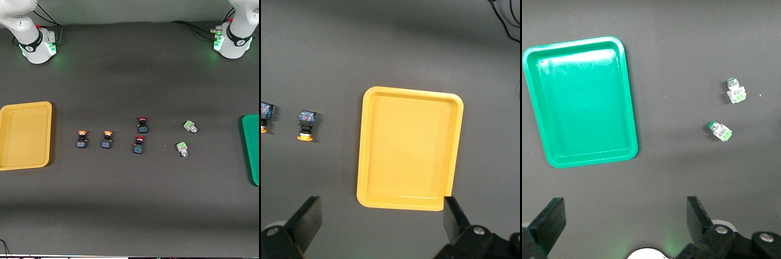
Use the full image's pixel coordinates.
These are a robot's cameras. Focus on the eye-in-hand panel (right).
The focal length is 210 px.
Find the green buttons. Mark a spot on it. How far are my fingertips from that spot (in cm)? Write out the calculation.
Where the fingertips would meet: pixel (626, 210), depth ≈ 16.4 cm
Green buttons: pixel (719, 129), depth ≈ 58.0 cm
Forward = object depth - fingertip depth = 58.0 - 16.4 = 41.6 cm
Right of the fingertips ≈ 23.3 cm
Down from the fingertips ≈ -6.8 cm
Total distance = √(forward² + right² + down²) = √(41.6² + 23.3² + (-6.8)²) = 48.2 cm
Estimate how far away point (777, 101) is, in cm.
58.4
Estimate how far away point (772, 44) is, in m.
0.546
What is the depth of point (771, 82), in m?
0.571
